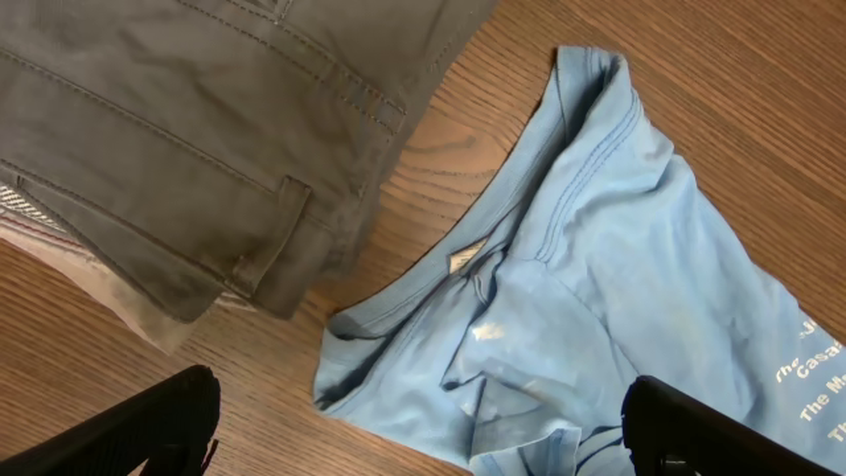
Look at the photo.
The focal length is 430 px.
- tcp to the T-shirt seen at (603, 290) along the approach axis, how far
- 14.2 cm
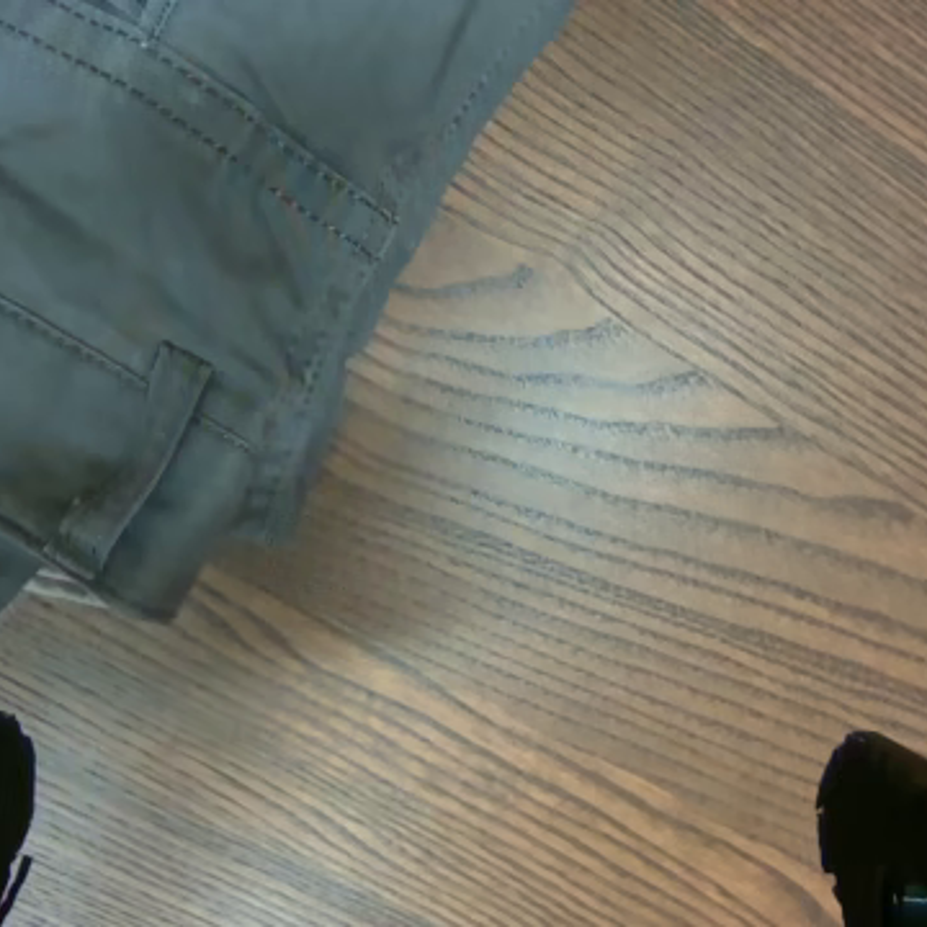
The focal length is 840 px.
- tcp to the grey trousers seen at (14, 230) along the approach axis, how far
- 8.7 cm
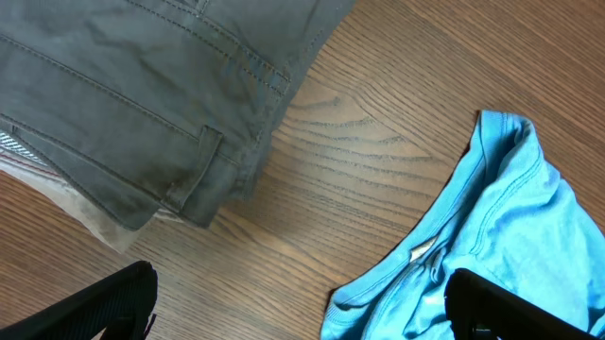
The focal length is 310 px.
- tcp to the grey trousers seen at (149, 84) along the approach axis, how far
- 8.7 cm
